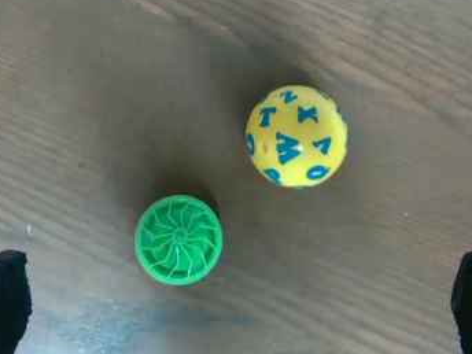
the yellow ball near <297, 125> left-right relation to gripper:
right
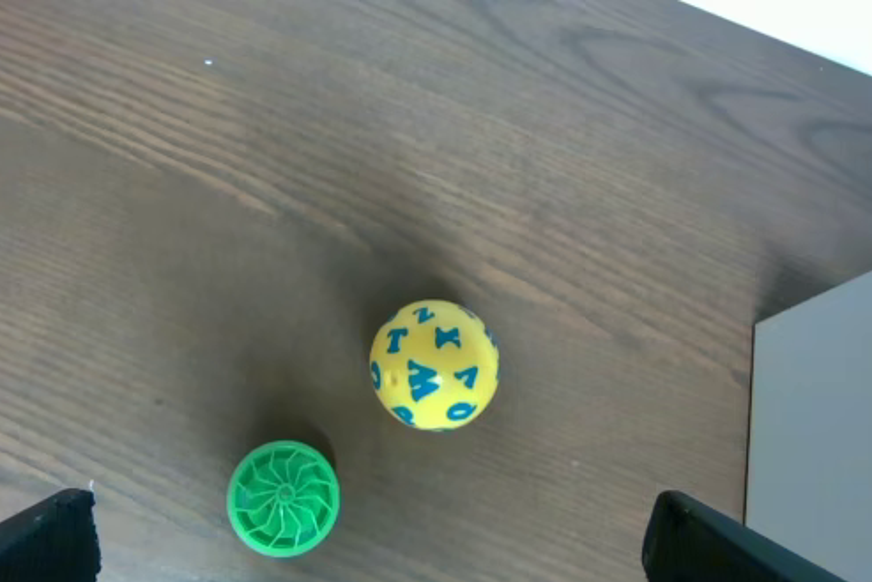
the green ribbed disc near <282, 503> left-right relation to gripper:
left
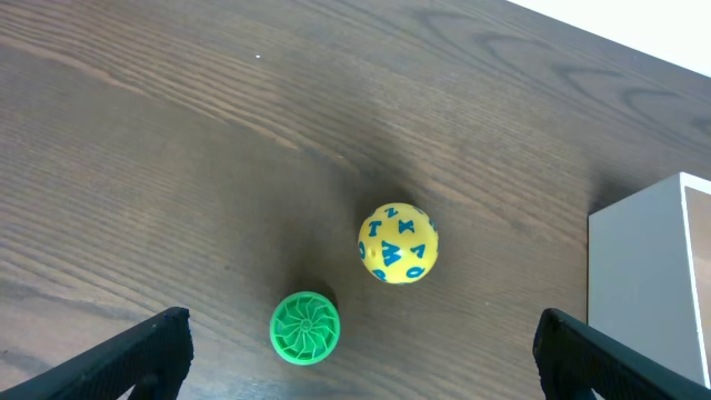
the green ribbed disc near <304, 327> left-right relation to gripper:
left
